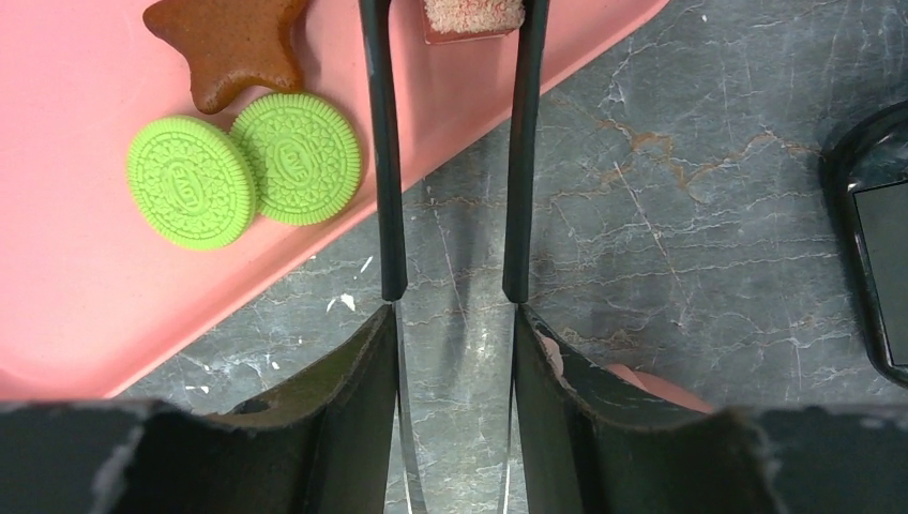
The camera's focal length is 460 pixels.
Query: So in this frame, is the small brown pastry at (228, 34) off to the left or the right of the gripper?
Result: left
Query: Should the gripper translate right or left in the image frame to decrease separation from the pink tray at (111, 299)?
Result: left
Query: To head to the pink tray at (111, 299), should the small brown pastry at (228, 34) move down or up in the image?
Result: down
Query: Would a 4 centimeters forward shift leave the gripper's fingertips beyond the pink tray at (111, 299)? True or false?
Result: true
